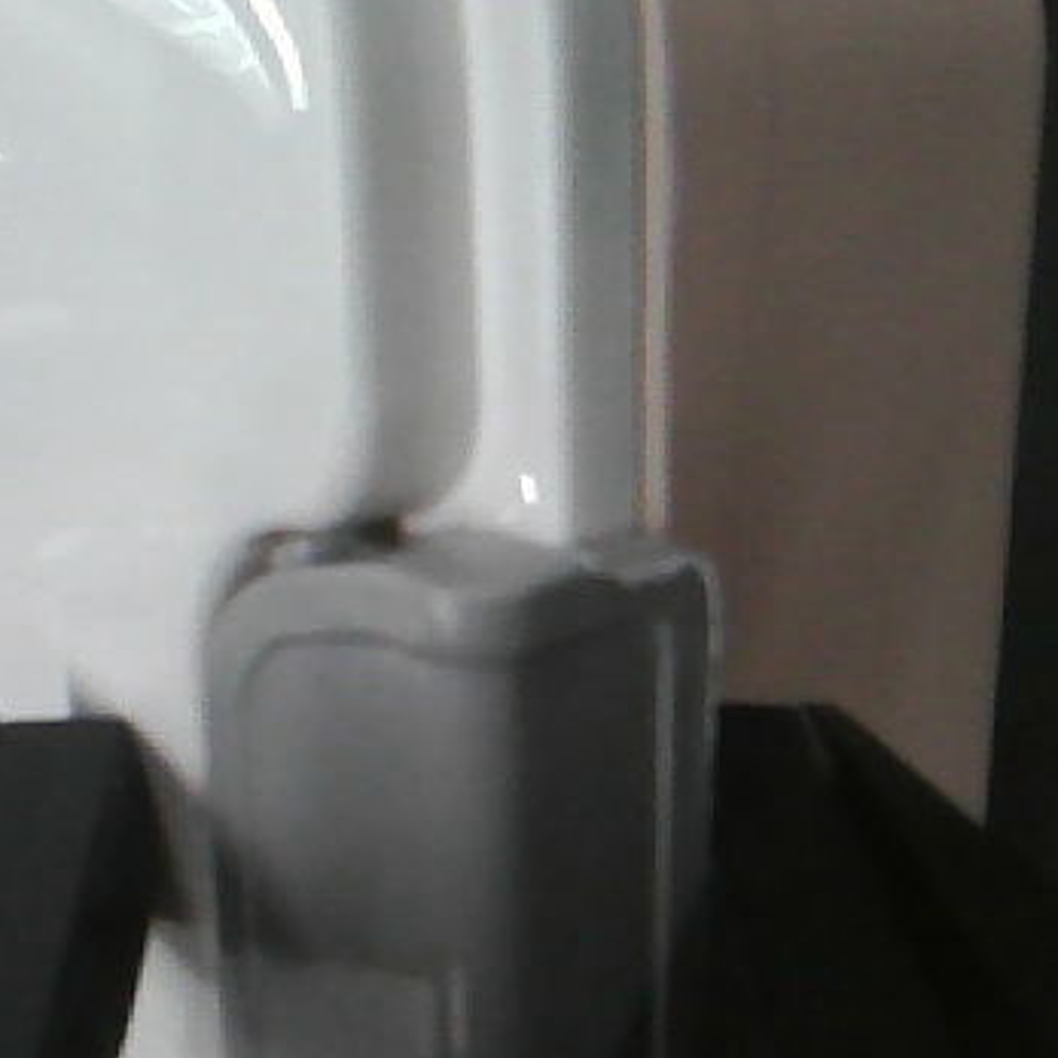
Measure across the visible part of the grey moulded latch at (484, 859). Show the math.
Actual span: about 3.0 cm
Opposite edges: (221, 859), (702, 859)
Apparent span = 702 - 221 = 481 px
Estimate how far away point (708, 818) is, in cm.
9.1
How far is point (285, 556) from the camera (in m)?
0.093
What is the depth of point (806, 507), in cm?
11.3
